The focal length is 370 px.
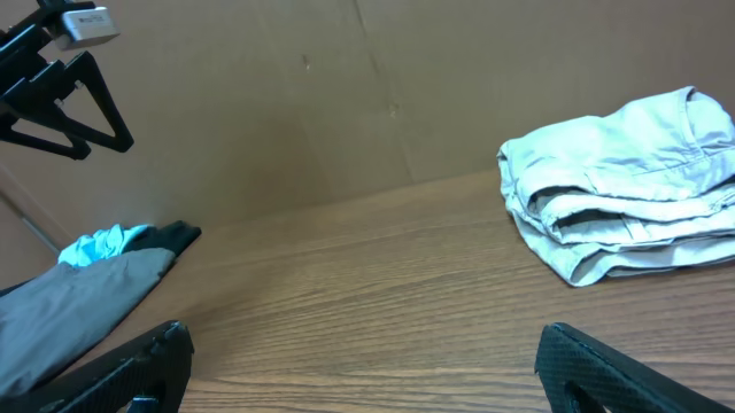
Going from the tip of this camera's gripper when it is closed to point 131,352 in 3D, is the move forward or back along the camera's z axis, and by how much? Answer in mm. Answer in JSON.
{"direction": "back", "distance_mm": 22}

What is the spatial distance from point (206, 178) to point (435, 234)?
465mm

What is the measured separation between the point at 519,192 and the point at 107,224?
0.857m

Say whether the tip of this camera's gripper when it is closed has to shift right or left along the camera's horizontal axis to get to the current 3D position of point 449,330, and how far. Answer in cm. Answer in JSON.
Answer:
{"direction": "right", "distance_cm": 7.7}

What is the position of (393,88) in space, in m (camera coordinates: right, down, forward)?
(0.044, -0.175, 0.561)

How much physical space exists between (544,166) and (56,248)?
3.575ft

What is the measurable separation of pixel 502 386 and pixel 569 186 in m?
0.215

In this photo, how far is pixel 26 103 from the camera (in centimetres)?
25.6

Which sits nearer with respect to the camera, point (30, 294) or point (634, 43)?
point (634, 43)

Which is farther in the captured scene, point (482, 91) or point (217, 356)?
point (482, 91)

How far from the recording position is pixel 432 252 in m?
0.446

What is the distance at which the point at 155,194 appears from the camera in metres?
0.755

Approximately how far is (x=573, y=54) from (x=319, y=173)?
42.2cm

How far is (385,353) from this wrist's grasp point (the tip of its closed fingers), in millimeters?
259

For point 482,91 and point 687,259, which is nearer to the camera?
point 687,259

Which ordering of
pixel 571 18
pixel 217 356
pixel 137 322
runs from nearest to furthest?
pixel 217 356
pixel 571 18
pixel 137 322

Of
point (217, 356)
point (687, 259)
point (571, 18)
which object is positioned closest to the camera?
point (687, 259)

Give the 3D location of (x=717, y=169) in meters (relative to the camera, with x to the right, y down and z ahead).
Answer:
(0.317, -0.032, 0.332)

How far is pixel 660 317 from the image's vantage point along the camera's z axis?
0.279 meters

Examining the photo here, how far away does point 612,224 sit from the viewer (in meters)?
0.340

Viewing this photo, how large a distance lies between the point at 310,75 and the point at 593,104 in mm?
413

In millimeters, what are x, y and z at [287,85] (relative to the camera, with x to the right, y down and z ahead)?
(-121, -188, 586)

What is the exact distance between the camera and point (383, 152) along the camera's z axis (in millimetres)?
618

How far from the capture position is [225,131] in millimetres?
648

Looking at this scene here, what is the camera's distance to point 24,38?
0.271 metres

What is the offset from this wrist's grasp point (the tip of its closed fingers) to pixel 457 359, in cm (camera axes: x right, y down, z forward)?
(7.7, 9.2, 21.0)

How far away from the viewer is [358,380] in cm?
31.7
